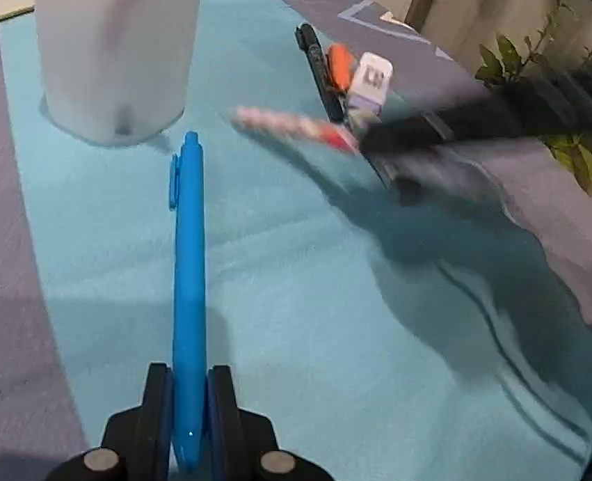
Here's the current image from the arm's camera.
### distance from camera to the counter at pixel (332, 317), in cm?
15.6

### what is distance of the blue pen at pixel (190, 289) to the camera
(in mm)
135

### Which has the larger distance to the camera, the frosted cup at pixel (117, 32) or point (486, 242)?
point (486, 242)

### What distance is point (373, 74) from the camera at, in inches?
10.5

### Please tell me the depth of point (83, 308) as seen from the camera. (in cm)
12.7

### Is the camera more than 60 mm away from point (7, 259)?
yes

